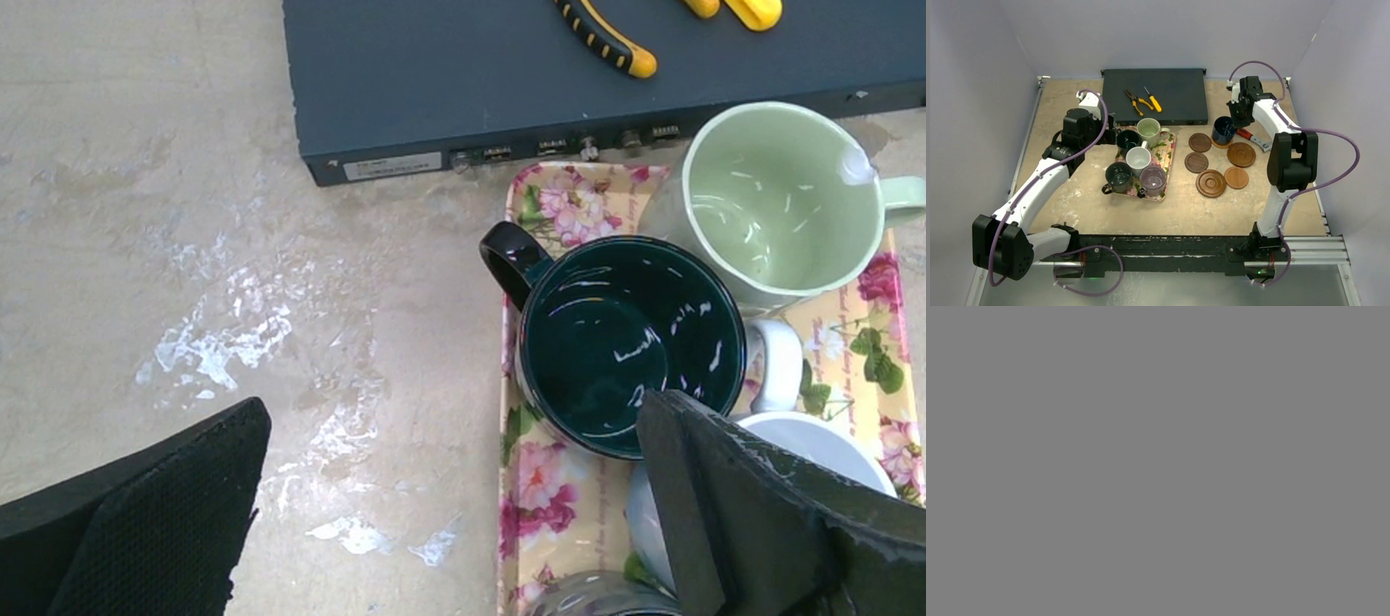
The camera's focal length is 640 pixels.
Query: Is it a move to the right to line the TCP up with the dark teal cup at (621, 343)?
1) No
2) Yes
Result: 2)
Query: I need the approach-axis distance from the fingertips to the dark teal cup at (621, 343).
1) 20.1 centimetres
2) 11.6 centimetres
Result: 2)
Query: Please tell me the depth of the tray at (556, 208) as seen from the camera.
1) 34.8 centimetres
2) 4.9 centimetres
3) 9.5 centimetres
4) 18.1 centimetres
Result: 1)
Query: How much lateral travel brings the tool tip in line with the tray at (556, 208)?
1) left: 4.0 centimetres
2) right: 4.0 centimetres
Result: 2)
